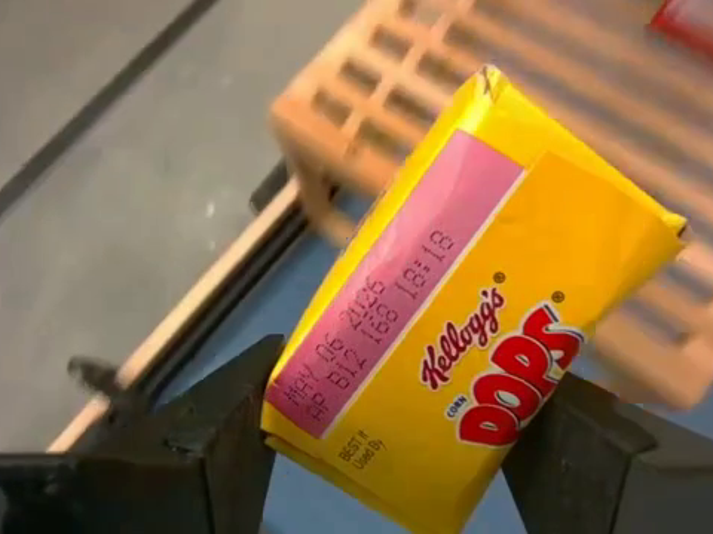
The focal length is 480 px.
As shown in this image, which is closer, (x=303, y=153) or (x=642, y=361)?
(x=642, y=361)

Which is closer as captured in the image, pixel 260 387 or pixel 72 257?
pixel 260 387

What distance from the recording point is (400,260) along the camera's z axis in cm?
7.9

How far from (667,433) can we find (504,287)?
0.095ft

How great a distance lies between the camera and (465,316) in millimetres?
78

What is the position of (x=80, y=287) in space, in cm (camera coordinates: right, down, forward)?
(-79.5, 5.8, 135.1)

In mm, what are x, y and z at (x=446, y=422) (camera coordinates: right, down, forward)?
(15, 26, 80)

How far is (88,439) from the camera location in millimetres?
357

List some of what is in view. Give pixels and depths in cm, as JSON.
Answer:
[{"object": "yellow box", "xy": [483, 319], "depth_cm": 7.7}]

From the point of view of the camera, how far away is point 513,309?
0.08 metres

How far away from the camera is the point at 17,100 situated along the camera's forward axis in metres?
1.56

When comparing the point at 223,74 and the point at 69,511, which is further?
the point at 223,74

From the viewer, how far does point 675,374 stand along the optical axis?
207mm

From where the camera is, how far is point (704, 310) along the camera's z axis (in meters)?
0.21

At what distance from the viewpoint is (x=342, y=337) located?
0.264 feet

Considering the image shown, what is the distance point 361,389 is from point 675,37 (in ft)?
0.93

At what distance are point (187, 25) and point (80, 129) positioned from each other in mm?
500

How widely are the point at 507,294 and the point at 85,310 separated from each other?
1486 millimetres
